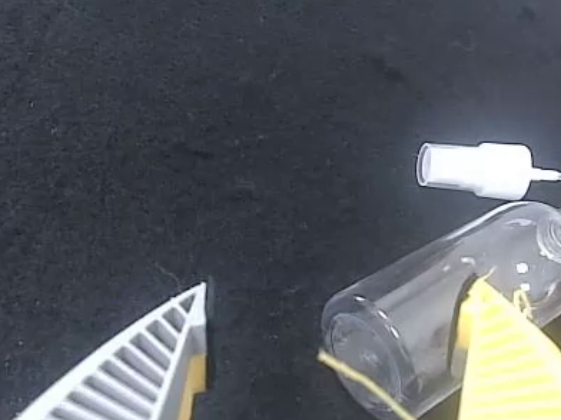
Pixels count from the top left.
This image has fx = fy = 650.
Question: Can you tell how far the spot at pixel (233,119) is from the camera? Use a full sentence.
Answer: The spot at pixel (233,119) appears at a camera distance of 26.1 cm.

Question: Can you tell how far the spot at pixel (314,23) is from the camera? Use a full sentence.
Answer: The spot at pixel (314,23) appears at a camera distance of 31.0 cm.

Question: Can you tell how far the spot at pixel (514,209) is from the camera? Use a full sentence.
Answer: The spot at pixel (514,209) appears at a camera distance of 22.7 cm.

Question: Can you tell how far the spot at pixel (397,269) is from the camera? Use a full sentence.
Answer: The spot at pixel (397,269) appears at a camera distance of 20.1 cm.

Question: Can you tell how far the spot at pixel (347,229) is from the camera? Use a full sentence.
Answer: The spot at pixel (347,229) appears at a camera distance of 24.2 cm.

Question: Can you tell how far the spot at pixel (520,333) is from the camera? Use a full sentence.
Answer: The spot at pixel (520,333) appears at a camera distance of 11.7 cm.

